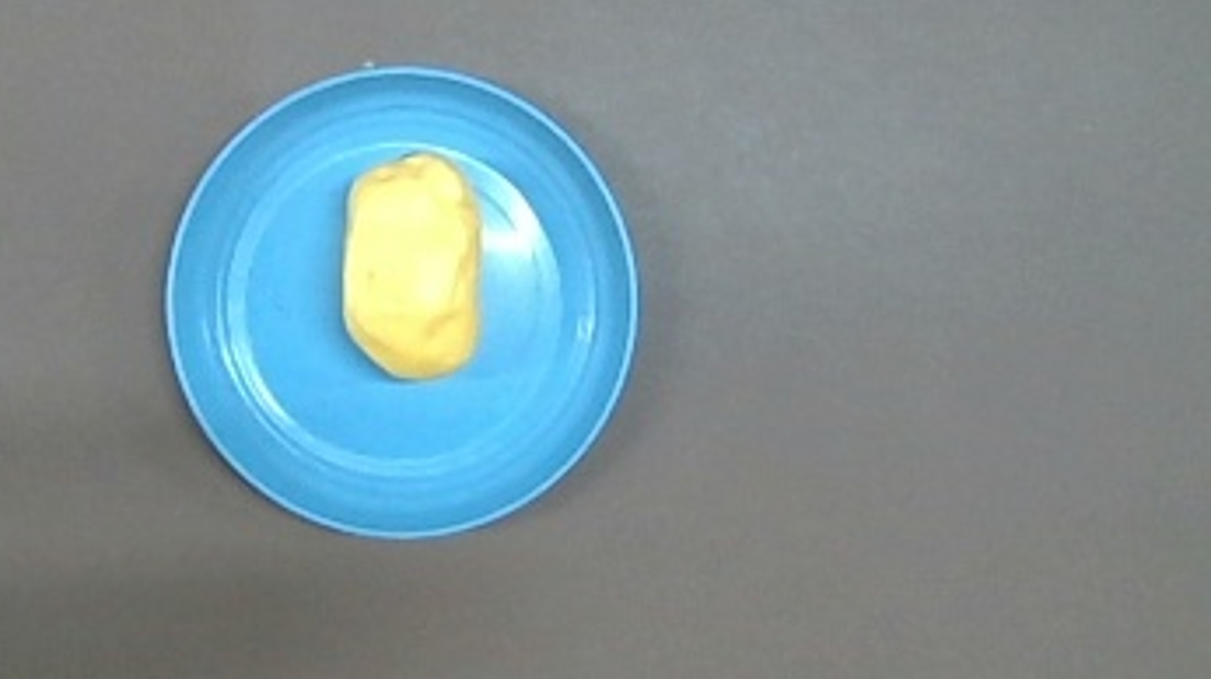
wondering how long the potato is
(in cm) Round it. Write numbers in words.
nine centimetres

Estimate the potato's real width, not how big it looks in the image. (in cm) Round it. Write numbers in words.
six centimetres

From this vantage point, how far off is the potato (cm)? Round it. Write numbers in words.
fifty-four centimetres

